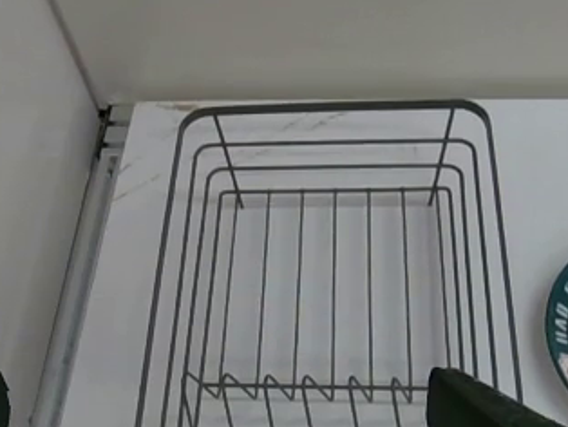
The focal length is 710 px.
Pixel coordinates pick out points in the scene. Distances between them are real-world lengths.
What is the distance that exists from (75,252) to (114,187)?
7.8 cm

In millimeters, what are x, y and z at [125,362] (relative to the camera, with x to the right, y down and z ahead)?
(-138, 129, 598)

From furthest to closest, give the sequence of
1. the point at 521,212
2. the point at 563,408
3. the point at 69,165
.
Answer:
the point at 69,165, the point at 521,212, the point at 563,408

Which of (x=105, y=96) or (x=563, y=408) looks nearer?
(x=563, y=408)

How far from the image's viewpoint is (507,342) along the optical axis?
0.584 m

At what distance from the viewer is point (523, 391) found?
1.839ft

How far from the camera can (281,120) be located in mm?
737

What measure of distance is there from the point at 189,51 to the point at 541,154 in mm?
352

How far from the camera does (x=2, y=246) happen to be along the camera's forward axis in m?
0.579

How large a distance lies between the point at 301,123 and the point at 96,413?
0.348 m

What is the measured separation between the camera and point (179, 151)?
67.0cm

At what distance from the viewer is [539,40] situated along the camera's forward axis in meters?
0.677

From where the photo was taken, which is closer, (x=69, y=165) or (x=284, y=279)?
(x=284, y=279)

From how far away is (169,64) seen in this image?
736 mm

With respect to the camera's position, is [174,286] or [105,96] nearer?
[174,286]

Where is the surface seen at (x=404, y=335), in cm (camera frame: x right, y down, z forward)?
(10.0, 10.3, 59.3)

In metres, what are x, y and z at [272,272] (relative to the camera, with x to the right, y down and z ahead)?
(-0.011, 0.053, 0.636)

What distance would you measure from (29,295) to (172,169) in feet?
0.589

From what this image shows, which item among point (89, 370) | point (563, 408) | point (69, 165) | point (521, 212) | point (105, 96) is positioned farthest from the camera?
point (105, 96)

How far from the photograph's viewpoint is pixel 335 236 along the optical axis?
2.136ft

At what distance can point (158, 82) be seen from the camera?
2.492ft

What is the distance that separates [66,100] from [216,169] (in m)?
0.166

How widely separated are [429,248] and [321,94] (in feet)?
0.700
